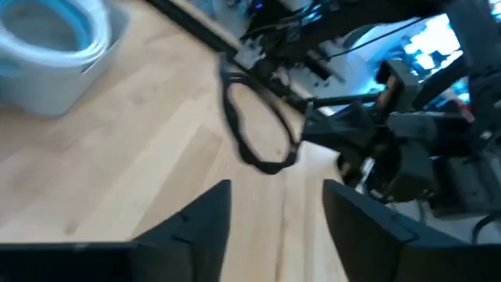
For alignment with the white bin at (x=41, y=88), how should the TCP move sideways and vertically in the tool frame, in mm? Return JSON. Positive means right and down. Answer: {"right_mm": -243, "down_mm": -18}
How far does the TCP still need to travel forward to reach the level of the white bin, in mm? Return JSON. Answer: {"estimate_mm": 181}
